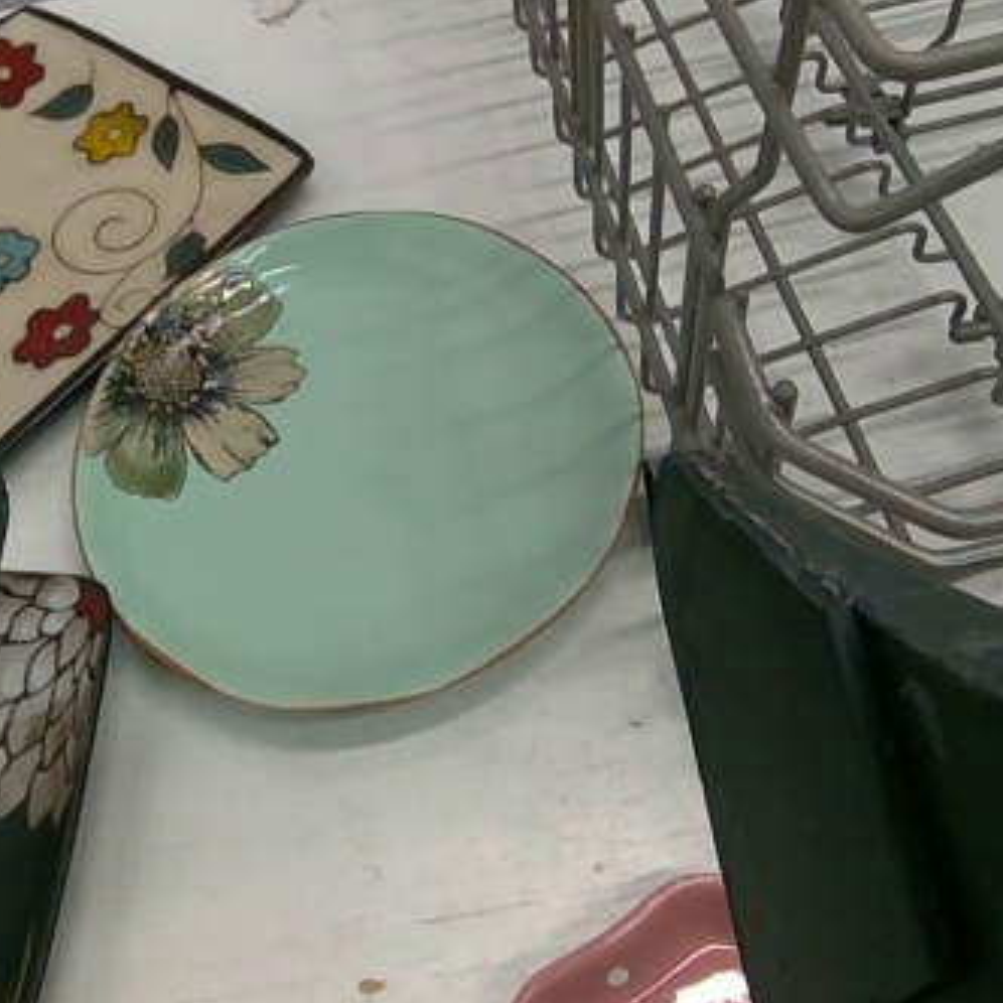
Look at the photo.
width (the mint plate) (millimeters):
197
